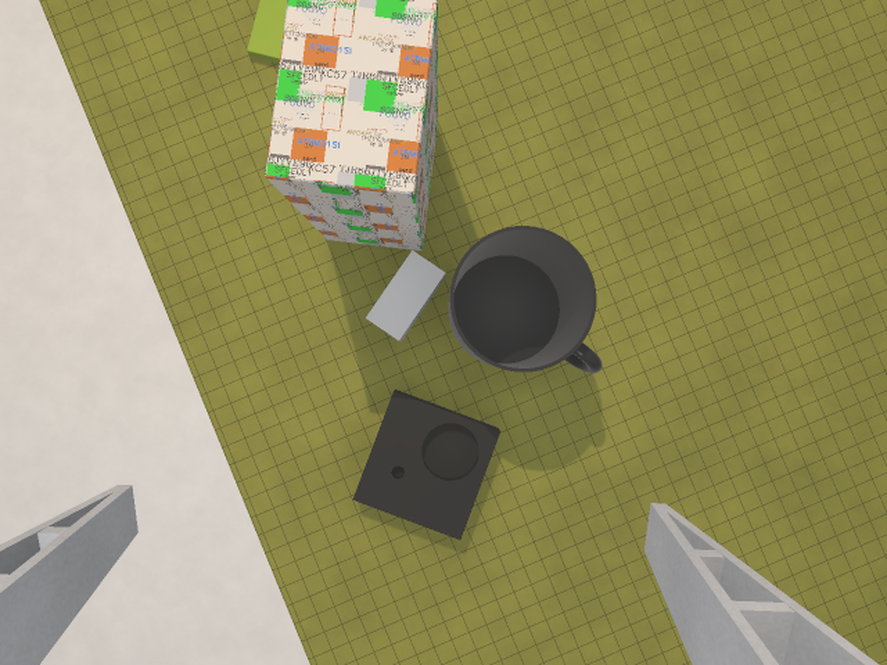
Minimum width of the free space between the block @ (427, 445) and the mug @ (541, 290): 4.6 cm
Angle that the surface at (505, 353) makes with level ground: 0 degrees
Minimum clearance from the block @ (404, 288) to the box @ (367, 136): 0.5 cm
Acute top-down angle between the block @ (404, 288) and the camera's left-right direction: 56 degrees
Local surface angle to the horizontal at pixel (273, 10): 0 degrees
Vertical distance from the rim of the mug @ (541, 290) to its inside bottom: 10.0 cm
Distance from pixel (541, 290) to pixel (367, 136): 22.4 cm
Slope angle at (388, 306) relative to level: 0 degrees
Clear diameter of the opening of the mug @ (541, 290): 9.1 cm
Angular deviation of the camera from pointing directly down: 2 degrees
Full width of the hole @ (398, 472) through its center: 1.0 cm
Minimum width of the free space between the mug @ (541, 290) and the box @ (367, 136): 3.6 cm
